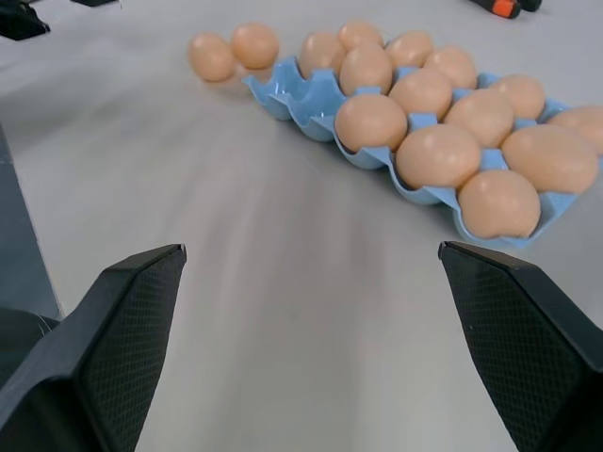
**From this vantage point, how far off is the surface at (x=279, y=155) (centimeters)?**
Looks like 27.8 centimeters.

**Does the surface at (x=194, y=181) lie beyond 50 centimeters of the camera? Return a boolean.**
false

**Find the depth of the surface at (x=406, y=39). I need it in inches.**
It's about 11.8 inches away.

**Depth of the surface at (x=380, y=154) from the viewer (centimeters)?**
Somewhere near 22.4 centimeters.

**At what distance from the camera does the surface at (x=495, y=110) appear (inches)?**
Approximately 9.0 inches.

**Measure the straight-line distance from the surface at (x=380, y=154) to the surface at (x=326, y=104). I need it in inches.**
Best guess: 3.3 inches.

